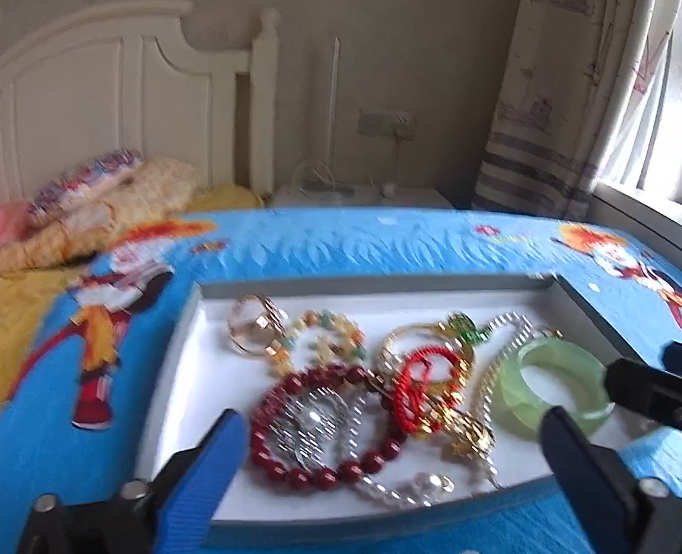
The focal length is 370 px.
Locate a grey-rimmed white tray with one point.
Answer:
[372,524]

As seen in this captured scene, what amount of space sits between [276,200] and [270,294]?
79.8 centimetres

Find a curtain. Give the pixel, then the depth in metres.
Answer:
(574,96), 0.679 metres

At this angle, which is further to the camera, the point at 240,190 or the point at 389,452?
the point at 240,190

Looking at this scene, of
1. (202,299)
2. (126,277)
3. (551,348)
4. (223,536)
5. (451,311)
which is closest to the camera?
(223,536)

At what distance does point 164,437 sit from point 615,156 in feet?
2.901

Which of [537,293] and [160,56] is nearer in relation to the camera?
[537,293]

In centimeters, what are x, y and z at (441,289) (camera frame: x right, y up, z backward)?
(7.6, -0.9, -27.2)

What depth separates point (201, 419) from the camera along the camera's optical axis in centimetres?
18.0

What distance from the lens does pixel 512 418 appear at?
0.599 ft

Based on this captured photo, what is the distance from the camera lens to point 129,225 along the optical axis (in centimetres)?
71.6

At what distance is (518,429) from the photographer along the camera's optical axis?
175 millimetres

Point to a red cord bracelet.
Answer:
(420, 381)

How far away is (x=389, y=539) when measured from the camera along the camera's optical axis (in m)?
0.127

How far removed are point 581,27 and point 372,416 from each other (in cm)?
97.1

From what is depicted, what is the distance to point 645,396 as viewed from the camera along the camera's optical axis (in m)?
0.091

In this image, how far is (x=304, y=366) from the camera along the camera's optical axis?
0.219 meters

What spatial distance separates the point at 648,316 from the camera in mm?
280

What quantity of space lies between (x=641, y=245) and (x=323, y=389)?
0.598 metres

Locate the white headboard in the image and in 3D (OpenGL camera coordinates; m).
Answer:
[116, 96], at (-0.740, 0.587, -0.920)

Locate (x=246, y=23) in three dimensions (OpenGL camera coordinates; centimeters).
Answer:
(-31.1, 76.0, -89.1)

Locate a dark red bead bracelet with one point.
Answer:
[269, 412]

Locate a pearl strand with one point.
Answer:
[412,488]
